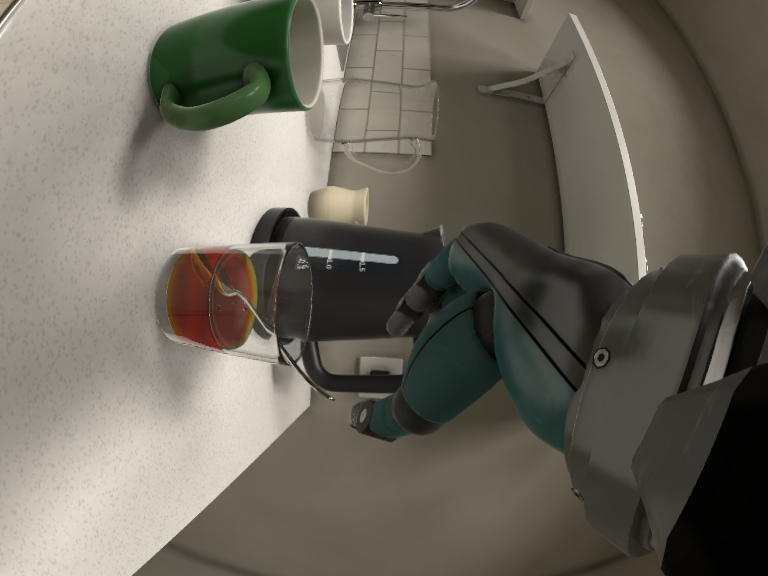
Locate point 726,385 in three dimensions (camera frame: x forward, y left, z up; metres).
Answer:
(0.010, -0.020, -0.006)

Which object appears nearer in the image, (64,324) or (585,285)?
(585,285)

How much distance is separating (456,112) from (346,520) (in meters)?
0.990

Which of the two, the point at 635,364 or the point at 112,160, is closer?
the point at 635,364

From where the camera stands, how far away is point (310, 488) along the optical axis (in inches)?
23.11

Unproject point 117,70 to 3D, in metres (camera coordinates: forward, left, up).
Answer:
(0.098, 0.144, 0.117)

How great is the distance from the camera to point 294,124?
40.4cm

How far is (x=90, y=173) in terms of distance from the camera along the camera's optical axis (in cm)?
10.3

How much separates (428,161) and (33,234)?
688 mm

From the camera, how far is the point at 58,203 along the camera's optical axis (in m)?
0.086

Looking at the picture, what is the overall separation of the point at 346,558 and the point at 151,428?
0.692 meters

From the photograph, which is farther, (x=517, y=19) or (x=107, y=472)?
(x=517, y=19)

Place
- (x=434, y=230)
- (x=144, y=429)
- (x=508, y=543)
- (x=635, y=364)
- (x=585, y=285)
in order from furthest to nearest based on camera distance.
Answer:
(x=508, y=543) > (x=434, y=230) > (x=144, y=429) > (x=585, y=285) > (x=635, y=364)

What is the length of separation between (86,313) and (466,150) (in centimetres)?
72.7

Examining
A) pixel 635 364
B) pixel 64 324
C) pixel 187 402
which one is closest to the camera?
pixel 635 364

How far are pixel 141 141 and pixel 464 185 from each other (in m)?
0.624

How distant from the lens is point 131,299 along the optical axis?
0.479 ft

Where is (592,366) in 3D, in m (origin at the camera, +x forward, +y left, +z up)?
(0.047, -0.037, -0.014)

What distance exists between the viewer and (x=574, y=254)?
58.8 cm

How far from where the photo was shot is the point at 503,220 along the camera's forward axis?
0.643 meters

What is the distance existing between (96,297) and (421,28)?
100.2 cm

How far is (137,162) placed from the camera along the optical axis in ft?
0.449

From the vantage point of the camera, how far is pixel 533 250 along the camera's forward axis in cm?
8.7
